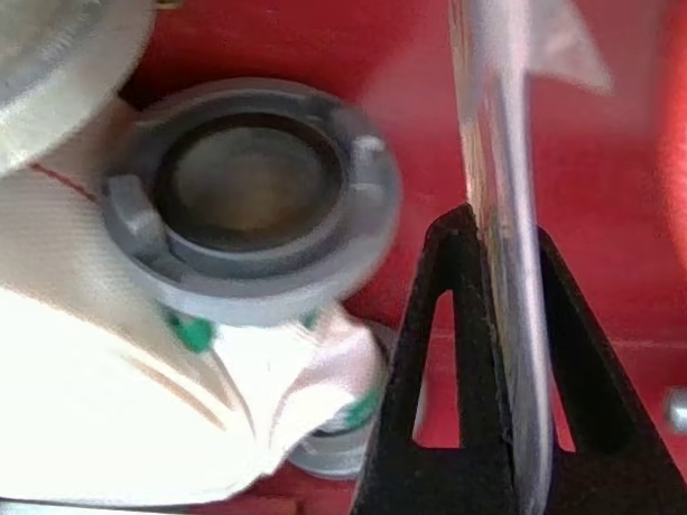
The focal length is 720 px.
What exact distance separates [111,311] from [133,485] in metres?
0.186

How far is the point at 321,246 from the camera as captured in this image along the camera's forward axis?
0.873ft

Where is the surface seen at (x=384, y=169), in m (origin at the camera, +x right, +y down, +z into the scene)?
(0.017, -0.034, 0.281)

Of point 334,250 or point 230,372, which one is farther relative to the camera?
point 230,372

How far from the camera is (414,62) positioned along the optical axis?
299 millimetres

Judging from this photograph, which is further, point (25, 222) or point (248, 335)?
point (248, 335)

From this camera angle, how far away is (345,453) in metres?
0.467

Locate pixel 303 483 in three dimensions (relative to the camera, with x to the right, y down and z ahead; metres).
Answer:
(-0.025, 0.146, 0.481)

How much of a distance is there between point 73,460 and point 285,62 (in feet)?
0.787

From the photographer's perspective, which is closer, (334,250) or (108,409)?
(334,250)

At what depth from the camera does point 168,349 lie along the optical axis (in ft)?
0.978

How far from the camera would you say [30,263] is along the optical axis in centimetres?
25.5

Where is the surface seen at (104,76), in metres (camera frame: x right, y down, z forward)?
(-0.058, -0.045, 0.186)

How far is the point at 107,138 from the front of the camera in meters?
0.292

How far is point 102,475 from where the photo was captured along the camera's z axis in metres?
0.413

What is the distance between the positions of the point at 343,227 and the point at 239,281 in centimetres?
4.3

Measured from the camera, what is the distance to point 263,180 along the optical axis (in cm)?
28.8

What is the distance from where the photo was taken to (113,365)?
0.288 meters

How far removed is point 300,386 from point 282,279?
0.160 meters

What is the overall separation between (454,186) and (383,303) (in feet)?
0.410

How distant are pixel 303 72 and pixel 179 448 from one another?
7.57 inches
